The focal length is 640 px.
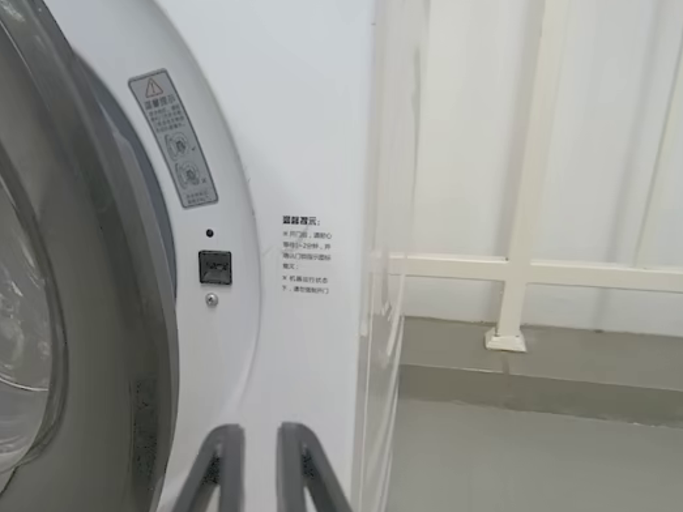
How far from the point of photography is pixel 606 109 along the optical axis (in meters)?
1.325

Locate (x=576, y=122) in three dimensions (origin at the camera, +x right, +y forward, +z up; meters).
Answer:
(0.425, 1.338, 0.237)

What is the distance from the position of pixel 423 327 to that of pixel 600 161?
452mm

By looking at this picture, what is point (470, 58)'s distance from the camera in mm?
1334

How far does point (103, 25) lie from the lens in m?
0.405

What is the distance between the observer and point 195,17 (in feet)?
1.240

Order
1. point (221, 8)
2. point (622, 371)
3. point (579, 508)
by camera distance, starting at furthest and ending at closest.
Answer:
point (622, 371)
point (579, 508)
point (221, 8)

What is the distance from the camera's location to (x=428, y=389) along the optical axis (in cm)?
129.9

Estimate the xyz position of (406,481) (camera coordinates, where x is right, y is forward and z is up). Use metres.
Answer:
(0.106, 1.009, -0.359)

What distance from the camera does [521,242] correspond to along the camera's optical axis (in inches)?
51.93

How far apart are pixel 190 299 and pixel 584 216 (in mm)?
1092

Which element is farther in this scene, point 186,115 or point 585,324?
point 585,324

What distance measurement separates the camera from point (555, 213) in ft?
4.510

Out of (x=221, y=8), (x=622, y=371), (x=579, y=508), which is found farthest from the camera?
(x=622, y=371)

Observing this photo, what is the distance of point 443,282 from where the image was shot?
1.446 metres

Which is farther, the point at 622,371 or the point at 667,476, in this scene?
the point at 622,371

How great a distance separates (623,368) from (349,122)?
1099 millimetres

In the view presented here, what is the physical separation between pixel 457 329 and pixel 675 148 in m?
0.506

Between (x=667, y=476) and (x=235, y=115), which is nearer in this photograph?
(x=235, y=115)

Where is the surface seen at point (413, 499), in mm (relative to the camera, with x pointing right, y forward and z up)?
(112, 964, -372)

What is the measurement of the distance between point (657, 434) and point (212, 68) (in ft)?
3.696

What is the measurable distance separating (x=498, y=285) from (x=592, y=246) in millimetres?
187

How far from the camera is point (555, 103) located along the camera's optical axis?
133.5 centimetres
